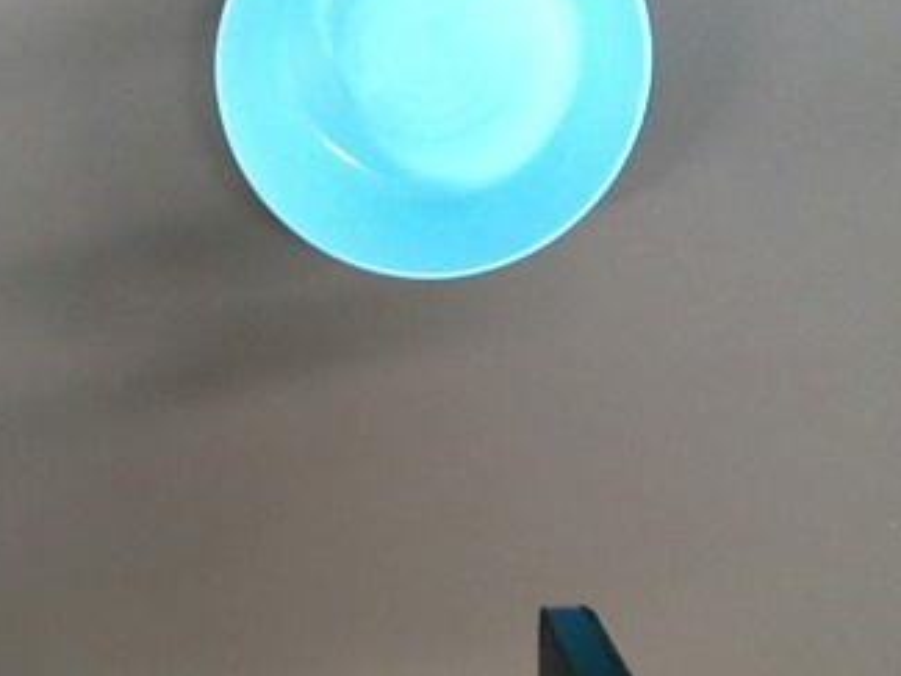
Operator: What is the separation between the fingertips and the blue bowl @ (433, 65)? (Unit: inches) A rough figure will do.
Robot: Estimated at 9 inches.
